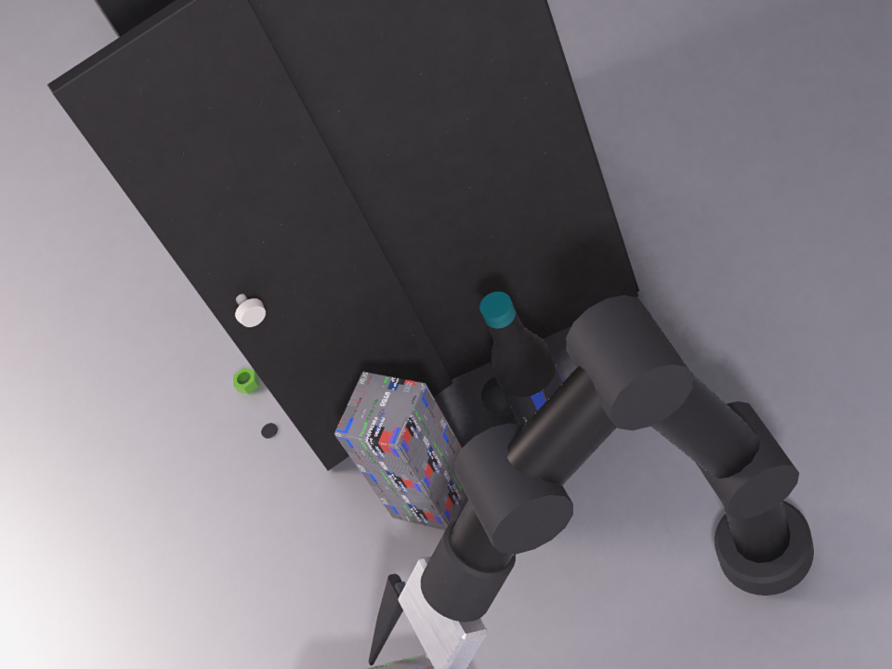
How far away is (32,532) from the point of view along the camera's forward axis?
5.483 feet

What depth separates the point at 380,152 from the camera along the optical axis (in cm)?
133.7

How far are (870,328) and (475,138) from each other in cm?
46.6

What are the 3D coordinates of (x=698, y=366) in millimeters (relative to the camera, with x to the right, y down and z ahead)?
(264, 34, 1539)

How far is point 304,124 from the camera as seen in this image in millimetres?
1272

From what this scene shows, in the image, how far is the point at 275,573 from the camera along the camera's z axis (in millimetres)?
1547

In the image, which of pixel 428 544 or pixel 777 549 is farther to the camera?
pixel 428 544

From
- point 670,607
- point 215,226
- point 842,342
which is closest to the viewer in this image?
point 215,226

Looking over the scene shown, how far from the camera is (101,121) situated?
1.162 meters

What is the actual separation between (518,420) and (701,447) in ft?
1.165

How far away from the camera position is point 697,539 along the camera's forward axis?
1430 millimetres

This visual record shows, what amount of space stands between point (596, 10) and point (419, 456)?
735 mm

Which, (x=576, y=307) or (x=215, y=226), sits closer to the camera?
(x=215, y=226)

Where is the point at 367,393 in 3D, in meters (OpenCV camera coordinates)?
(-0.076, 0.057, 1.418)

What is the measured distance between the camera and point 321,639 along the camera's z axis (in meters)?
1.488

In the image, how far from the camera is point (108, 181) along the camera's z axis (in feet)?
6.448

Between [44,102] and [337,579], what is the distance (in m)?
0.941
